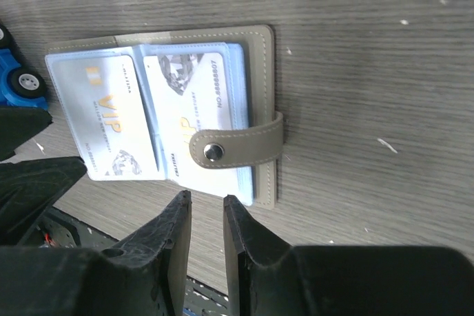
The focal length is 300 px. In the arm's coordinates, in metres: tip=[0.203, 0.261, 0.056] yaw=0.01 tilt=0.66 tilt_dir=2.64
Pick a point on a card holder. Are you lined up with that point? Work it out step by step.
Card holder: at (220, 148)
Going straight down, the gripper lands at: (239, 170)
Error right in the image ≈ 0.002 m
Error up in the image ≈ 0.027 m
Image right, in the arm's axes = (cos(yaw), sin(yaw)) = (cos(0.01), sin(0.01)) = (1.000, 0.010)
Image up, in the arm's axes = (-sin(yaw), cos(yaw)) = (-0.010, 1.000)
Move = error right × image right + error up × image up = 0.002 × (1.000, 0.010) + 0.027 × (-0.010, 1.000) = (0.002, 0.027) m
Goal = tip + move = (0.203, 0.261) + (0.002, 0.027) = (0.205, 0.288) m
Length of the move = √(0.002² + 0.027²) = 0.027 m
Lined up (within 0.02 m)? 0.027 ≥ 0.02, so no
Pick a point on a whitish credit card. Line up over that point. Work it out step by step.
Whitish credit card: at (96, 82)
Going straight down, the gripper lands at: (239, 170)
Error right in the image ≈ -0.091 m
Error up in the image ≈ 0.040 m
Image right, in the arm's axes = (cos(yaw), sin(yaw)) = (cos(0.01), sin(0.01)) = (1.000, 0.010)
Image up, in the arm's axes = (-sin(yaw), cos(yaw)) = (-0.010, 1.000)
Move = error right × image right + error up × image up = -0.091 × (1.000, 0.010) + 0.040 × (-0.010, 1.000) = (-0.091, 0.039) m
Goal = tip + move = (0.203, 0.261) + (-0.091, 0.039) = (0.112, 0.300) m
Length of the move = √((-0.091)² + 0.039²) = 0.099 m
Lined up already (within 0.02 m)? 0.099 ≥ 0.02, so no
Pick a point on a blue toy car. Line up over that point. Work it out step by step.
Blue toy car: at (12, 86)
Going straight down, the gripper lands at: (239, 170)
Error right in the image ≈ -0.204 m
Error up in the image ≈ 0.017 m
Image right, in the arm's axes = (cos(yaw), sin(yaw)) = (cos(0.01), sin(0.01)) = (1.000, 0.010)
Image up, in the arm's axes = (-sin(yaw), cos(yaw)) = (-0.010, 1.000)
Move = error right × image right + error up × image up = -0.204 × (1.000, 0.010) + 0.017 × (-0.010, 1.000) = (-0.204, 0.015) m
Goal = tip + move = (0.203, 0.261) + (-0.204, 0.015) = (-0.001, 0.276) m
Length of the move = √((-0.204)² + 0.015²) = 0.205 m
Lined up already (within 0.02 m)? 0.205 ≥ 0.02, so no
